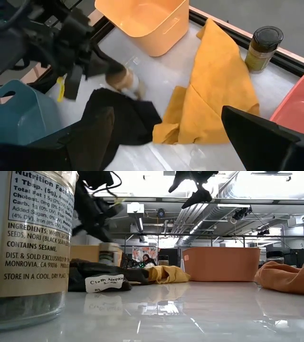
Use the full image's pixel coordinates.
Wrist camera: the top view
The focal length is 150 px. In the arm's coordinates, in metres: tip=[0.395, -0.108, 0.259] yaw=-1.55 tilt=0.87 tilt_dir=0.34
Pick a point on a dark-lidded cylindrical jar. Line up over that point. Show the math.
Dark-lidded cylindrical jar: at (263, 48)
Spot straight below the gripper: (200, 143)
Offset right in the picture ≈ 0.133 m
Offset up in the picture ≈ 0.149 m
Picture right, in the arm's axes = (cos(yaw), sin(yaw)) = (cos(-1.55), sin(-1.55)) = (0.021, -1.000)
Picture up, in the arm's axes = (-sin(yaw), cos(yaw)) = (1.000, 0.021)
Move = offset right * picture right + offset up * picture up = 0.133 * (0.021, -1.000) + 0.149 * (1.000, 0.021) = (0.152, -0.130) m
Target = tip + move = (0.395, -0.108) + (0.152, -0.130) = (0.547, -0.238) m
Length of the move = sqrt(0.152^2 + (-0.130)^2) = 0.200 m
Lined up before the move (within 0.02 m)? 0.200 >= 0.02, so no
